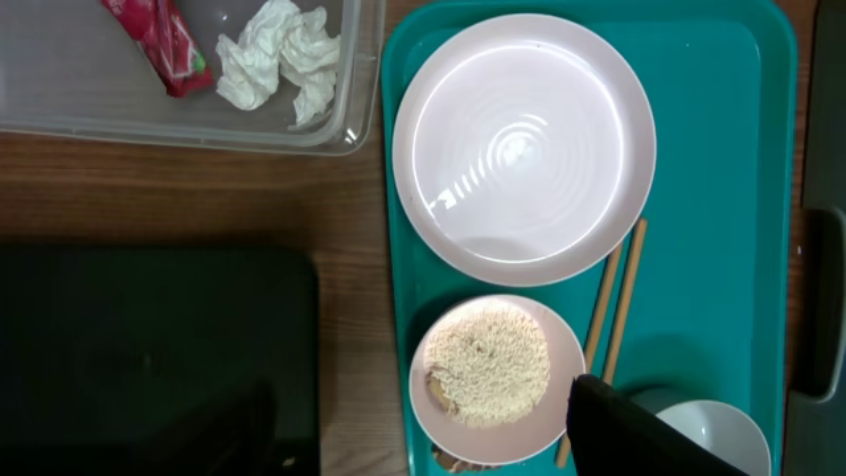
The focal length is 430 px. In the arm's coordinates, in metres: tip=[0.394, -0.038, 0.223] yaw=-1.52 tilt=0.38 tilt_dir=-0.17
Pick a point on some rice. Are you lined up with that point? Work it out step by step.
Rice: at (485, 348)
Spot straight below the gripper: (396, 259)
Offset right in the picture ≈ 0.067 m
Offset up in the picture ≈ -0.065 m
Picture right, in the arm's axes = (cos(yaw), sin(yaw)) = (cos(-1.52), sin(-1.52)) = (0.051, -0.999)
Picture up, in the arm's axes = (-sin(yaw), cos(yaw)) = (0.999, 0.051)
Move = offset right · picture right + offset up · picture up = 0.067 · (0.051, -0.999) + (-0.065) · (0.999, 0.051) = (-0.062, -0.070) m
Target = tip + move = (0.394, -0.038) + (-0.062, -0.070) = (0.332, -0.108) m
Length of the move = √((-0.062)² + (-0.070)²) = 0.094 m
Lined up (within 0.02 m)? 0.094 ≥ 0.02, so no
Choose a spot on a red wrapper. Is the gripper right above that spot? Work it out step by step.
Red wrapper: at (189, 70)
Spot straight below the gripper: (396, 259)
Offset right in the picture ≈ -0.132 m
Offset up in the picture ≈ 0.123 m
Picture right, in the arm's axes = (cos(yaw), sin(yaw)) = (cos(-1.52), sin(-1.52)) = (0.051, -0.999)
Picture up, in the arm's axes = (-sin(yaw), cos(yaw)) = (0.999, 0.051)
Move = offset right · picture right + offset up · picture up = -0.132 · (0.051, -0.999) + 0.123 · (0.999, 0.051) = (0.116, 0.138) m
Target = tip + move = (0.394, -0.038) + (0.116, 0.138) = (0.510, 0.100) m
Length of the move = √(0.116² + 0.138²) = 0.180 m
Lined up (within 0.02 m)? 0.180 ≥ 0.02, so no
